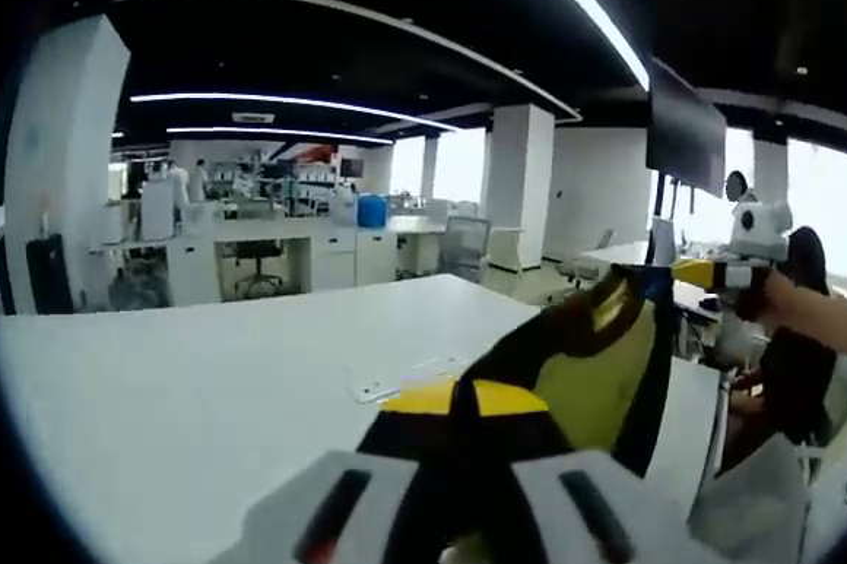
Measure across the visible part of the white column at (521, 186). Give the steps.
True size ≈ 97.5 cm
Edges: (486, 182), (547, 189)
Size in pixels = sqrt((547 - 486)^2 + (189 - 182)^2) = 61 px
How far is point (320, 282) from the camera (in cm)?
227.1
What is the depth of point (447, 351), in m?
0.74
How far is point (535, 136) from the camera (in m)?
4.37
